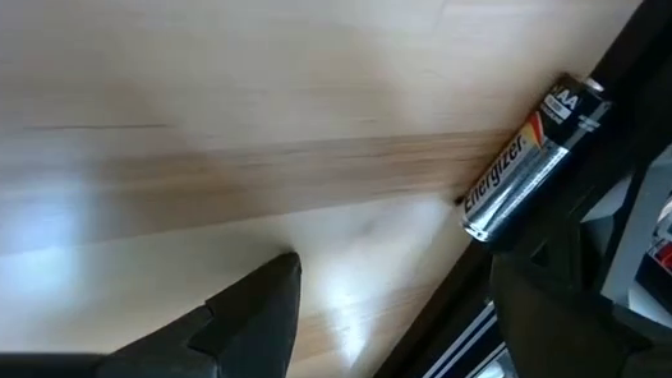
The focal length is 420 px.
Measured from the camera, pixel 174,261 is 82 mm away.
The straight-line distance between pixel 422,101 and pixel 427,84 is 4 mm.
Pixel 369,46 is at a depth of 69 mm.
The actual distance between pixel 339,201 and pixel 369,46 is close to 38 mm.
